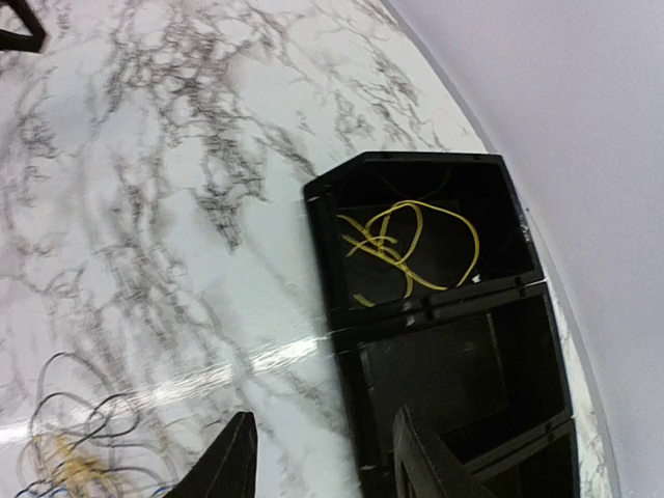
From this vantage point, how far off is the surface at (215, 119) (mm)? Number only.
332

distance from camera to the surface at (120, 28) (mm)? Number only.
352

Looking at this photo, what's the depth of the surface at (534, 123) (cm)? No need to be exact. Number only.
36

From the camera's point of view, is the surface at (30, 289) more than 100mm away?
Yep

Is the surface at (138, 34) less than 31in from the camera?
Yep

